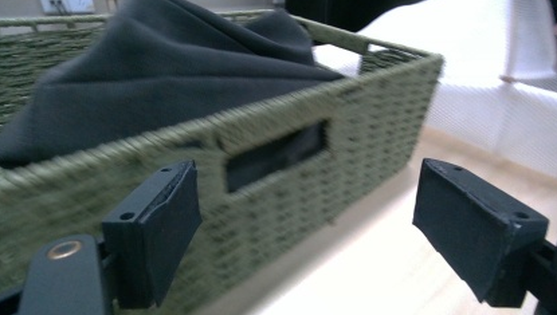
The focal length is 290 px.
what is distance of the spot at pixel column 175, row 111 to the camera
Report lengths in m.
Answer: Looking through the camera, the spot at pixel column 175, row 111 is about 0.159 metres away.
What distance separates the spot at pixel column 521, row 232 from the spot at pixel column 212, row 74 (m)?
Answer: The distance of the spot at pixel column 521, row 232 from the spot at pixel column 212, row 74 is about 0.151 metres.
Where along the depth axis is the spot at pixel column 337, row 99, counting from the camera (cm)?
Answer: Measured from the camera, the spot at pixel column 337, row 99 is 18.5 centimetres away.
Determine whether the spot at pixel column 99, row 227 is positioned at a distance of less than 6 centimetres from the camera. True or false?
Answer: false
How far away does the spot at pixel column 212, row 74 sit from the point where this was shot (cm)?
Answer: The range from the camera to the spot at pixel column 212, row 74 is 16.6 centimetres.
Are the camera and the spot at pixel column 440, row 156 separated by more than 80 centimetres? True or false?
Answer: false
